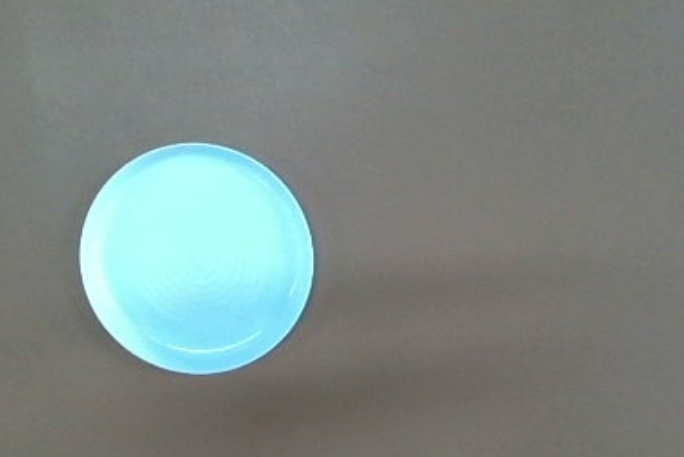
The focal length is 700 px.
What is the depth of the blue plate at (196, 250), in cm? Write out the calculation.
Real size ≈ 18.3 cm
Edge pixels: (81, 258), (312, 258)
Size in pixels = 312 - 81 = 231 px
Depth = focal length · real size / size in pixels = 700 · 18.3 / 231 = 55.5 cm
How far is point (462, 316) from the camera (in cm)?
58.1
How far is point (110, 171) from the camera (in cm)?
54.7
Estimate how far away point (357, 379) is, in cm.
59.2
